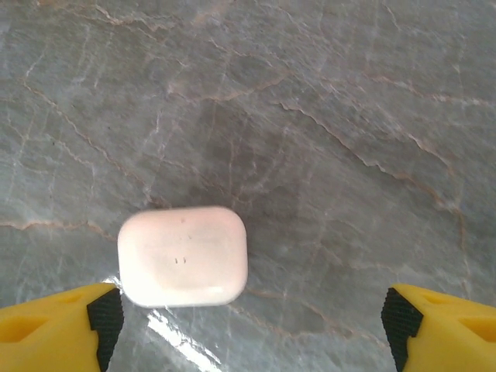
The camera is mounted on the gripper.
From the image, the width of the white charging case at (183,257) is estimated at 2 inches.
